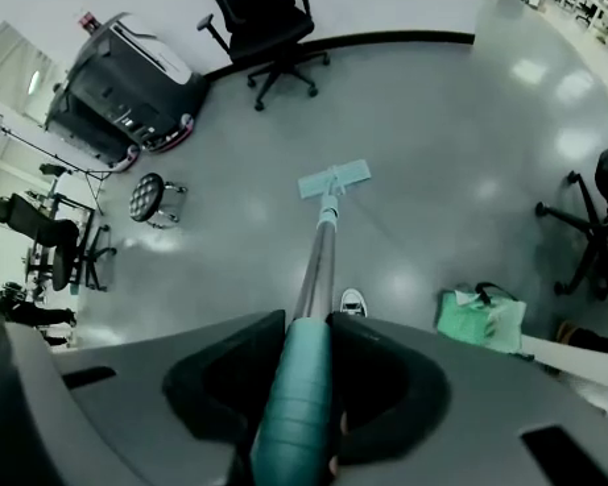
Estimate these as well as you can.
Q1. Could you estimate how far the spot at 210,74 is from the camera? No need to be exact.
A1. ~141 centimeters

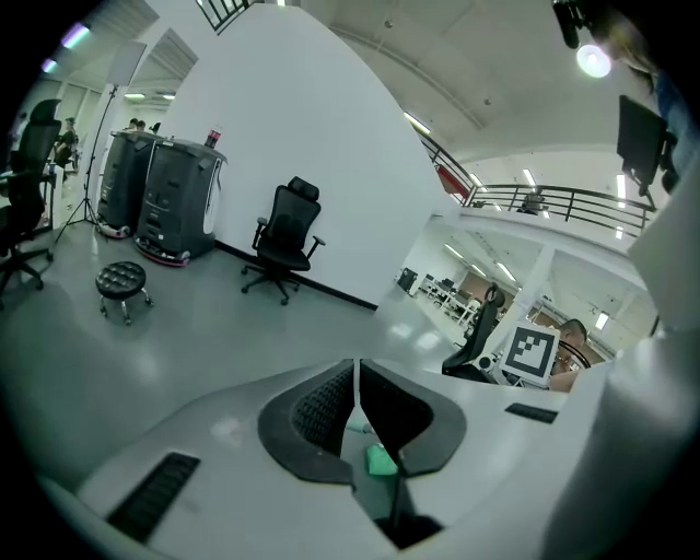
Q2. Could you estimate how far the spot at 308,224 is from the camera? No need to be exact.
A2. ~177 centimeters

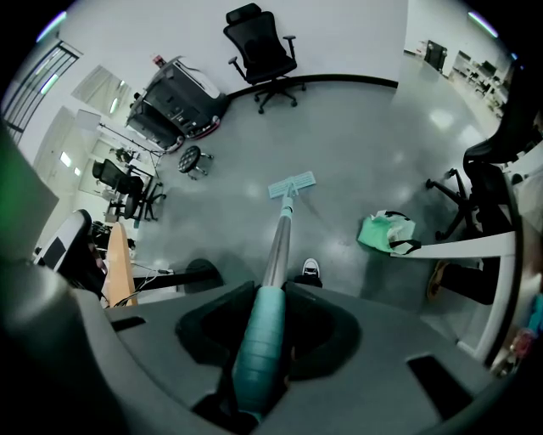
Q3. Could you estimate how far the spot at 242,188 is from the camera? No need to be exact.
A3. ~110 centimeters

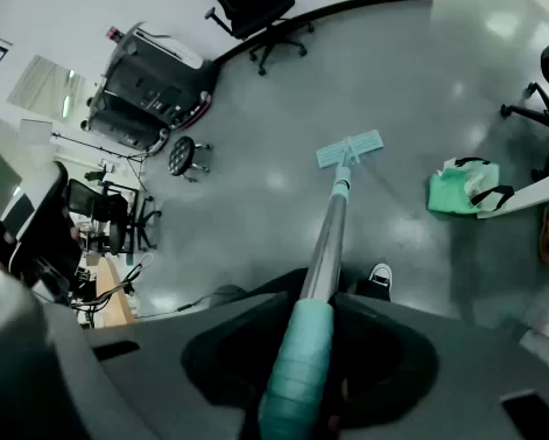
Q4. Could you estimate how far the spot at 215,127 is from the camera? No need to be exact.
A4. ~150 centimeters

